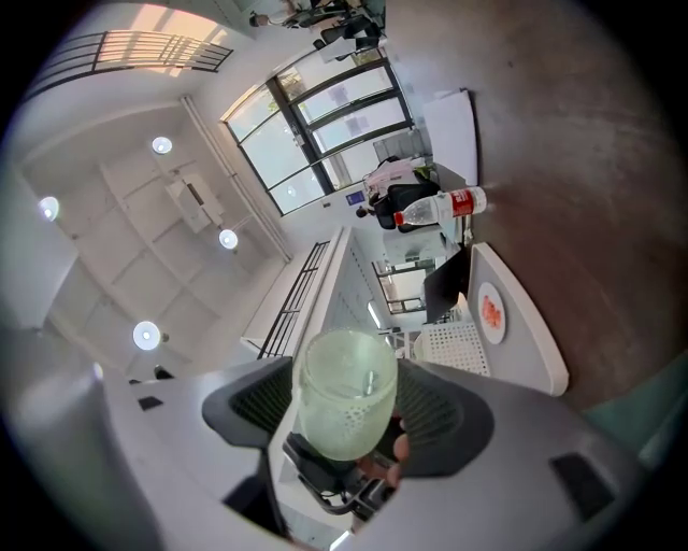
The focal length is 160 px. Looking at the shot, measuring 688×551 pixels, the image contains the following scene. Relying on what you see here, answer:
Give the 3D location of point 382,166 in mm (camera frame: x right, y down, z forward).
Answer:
(710, -2204, 2767)

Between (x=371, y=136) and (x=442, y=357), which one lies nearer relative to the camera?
(x=442, y=357)

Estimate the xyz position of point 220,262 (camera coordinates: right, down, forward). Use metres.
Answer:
(-3.601, -0.478, 3.982)

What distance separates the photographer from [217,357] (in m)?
3.151

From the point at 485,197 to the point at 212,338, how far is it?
5305 millimetres

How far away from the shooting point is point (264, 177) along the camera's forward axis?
13.218ft

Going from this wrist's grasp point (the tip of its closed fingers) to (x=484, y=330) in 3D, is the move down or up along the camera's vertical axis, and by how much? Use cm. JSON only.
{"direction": "down", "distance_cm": 8.9}

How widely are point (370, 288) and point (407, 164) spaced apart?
4.303 m

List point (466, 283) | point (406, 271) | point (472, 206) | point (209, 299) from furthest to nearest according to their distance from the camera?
point (406, 271)
point (209, 299)
point (466, 283)
point (472, 206)

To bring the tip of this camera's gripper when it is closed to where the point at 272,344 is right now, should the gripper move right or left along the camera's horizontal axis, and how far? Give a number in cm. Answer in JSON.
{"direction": "left", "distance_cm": 141.3}

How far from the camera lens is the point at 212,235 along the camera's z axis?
3.766 m

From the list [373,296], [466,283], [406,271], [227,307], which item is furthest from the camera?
[373,296]

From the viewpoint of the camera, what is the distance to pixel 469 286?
444 mm

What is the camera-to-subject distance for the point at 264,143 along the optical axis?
331.6cm

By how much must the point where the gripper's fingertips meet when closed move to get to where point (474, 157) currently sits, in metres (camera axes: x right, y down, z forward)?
(0.286, -0.315, 0.140)

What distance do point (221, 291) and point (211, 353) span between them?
1.717 m

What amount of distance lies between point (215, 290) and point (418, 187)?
5059 millimetres

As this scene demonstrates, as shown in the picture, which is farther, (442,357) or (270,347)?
(270,347)

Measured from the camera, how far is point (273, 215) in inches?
188.00

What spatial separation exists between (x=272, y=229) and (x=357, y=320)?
146.65 inches

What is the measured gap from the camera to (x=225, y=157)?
323.3cm

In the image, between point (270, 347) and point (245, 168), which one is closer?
point (270, 347)

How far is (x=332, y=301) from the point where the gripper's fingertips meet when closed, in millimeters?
2664

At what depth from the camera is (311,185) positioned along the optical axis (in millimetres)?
4017

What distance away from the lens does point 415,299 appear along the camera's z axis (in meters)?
6.216

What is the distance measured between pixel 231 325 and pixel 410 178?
17.870 feet

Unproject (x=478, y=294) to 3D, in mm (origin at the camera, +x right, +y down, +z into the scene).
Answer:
(370, 44, 376)
